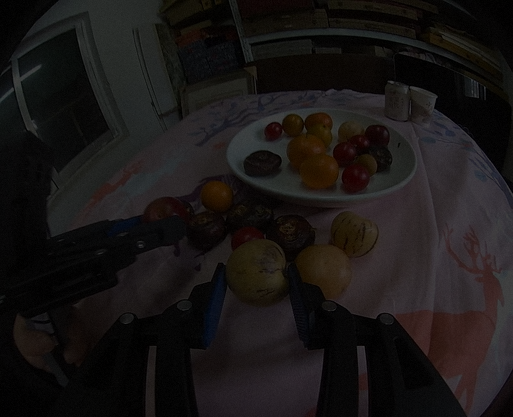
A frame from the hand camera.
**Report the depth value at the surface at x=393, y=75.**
67.5 centimetres

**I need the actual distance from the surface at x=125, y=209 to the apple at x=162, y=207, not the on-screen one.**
18.8 centimetres

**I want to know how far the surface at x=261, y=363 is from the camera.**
10.6 centimetres

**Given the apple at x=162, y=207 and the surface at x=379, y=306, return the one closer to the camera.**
the surface at x=379, y=306

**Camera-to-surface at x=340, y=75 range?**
85.3 centimetres

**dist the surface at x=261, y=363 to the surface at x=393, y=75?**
129.0 centimetres

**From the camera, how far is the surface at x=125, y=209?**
27.0 centimetres

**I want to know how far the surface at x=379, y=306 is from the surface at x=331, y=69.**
123.8 centimetres

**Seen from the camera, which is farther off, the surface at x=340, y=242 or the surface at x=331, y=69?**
the surface at x=331, y=69

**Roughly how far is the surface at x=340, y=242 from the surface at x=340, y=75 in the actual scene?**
118.6 centimetres

